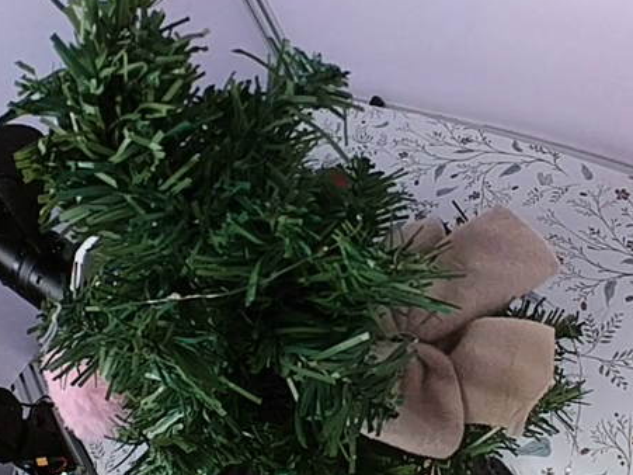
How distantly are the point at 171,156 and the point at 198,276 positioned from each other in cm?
3.5

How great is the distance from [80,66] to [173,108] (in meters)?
0.029

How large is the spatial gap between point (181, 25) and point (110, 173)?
0.739m

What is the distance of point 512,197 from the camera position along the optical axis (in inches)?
21.71

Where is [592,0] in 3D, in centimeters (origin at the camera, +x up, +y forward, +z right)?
(24.9, 39.7, 28.3)

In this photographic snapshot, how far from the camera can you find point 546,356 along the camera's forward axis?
0.143 metres

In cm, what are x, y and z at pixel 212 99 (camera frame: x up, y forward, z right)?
(3.7, 12.2, -2.8)

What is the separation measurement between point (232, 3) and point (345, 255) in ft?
2.623

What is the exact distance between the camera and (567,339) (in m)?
0.413

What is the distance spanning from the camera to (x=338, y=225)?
5.54 inches

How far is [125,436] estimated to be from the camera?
190mm

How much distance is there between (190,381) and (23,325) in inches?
30.73

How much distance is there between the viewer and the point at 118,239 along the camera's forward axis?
0.130 meters

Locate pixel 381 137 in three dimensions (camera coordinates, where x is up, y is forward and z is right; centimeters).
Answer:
(15.6, 72.7, 9.9)

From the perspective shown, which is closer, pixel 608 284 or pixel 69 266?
pixel 69 266

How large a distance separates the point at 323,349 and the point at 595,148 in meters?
0.566

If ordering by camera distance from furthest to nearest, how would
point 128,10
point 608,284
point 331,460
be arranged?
point 608,284, point 331,460, point 128,10

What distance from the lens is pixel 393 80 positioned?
0.751 metres

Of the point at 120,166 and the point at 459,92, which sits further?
the point at 459,92

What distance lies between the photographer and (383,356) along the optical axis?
0.149 meters

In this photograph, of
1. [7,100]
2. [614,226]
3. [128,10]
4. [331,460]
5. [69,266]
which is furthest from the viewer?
[7,100]

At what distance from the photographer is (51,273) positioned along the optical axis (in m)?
0.299

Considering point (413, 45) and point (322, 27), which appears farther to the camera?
point (322, 27)
